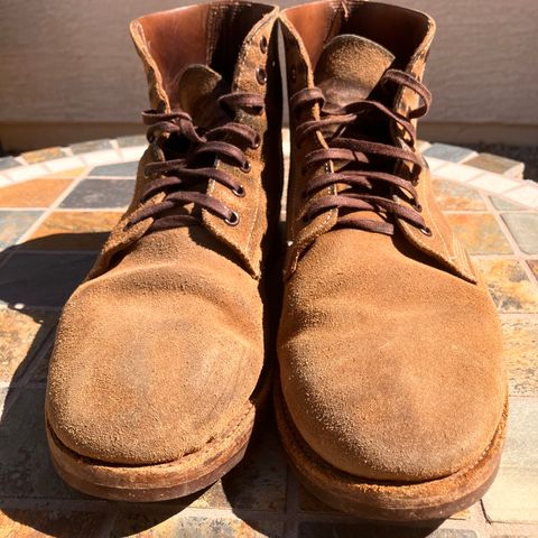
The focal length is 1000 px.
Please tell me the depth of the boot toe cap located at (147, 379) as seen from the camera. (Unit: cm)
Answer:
45.8
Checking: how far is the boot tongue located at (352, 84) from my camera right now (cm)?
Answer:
59.1
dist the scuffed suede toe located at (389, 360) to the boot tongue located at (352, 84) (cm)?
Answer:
20.1
